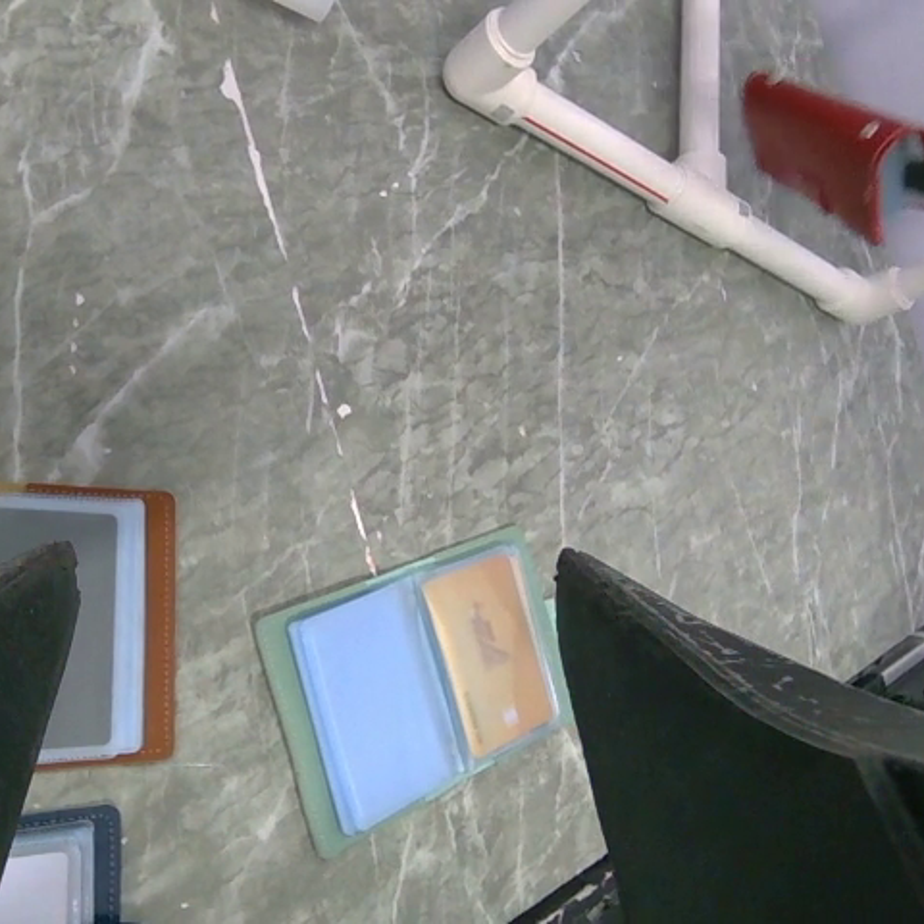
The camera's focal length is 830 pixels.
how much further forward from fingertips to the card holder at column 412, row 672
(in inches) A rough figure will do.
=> Roughly 3 in
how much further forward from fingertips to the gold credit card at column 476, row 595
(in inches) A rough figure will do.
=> Roughly 5 in
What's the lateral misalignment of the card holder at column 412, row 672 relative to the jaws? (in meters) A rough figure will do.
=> 0.04 m right
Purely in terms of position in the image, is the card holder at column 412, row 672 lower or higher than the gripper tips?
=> Lower
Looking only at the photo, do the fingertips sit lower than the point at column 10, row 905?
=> No
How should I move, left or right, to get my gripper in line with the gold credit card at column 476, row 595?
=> Right
